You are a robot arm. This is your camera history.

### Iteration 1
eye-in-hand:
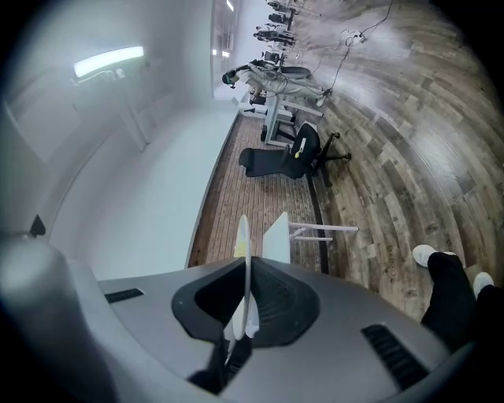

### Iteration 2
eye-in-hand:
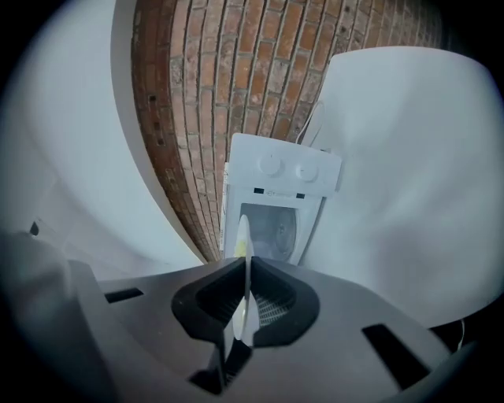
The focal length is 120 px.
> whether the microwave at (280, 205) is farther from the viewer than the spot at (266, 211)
no
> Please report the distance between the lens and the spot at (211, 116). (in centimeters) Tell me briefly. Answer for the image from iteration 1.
Approximately 213.6 cm.
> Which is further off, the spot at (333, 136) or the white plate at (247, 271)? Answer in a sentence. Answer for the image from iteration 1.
The spot at (333, 136) is more distant.
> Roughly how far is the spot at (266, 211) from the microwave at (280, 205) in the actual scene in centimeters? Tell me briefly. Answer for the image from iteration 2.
Straight line: 28.3 cm.
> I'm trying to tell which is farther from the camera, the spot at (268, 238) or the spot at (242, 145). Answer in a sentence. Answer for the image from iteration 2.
The spot at (268, 238), it's more distant.
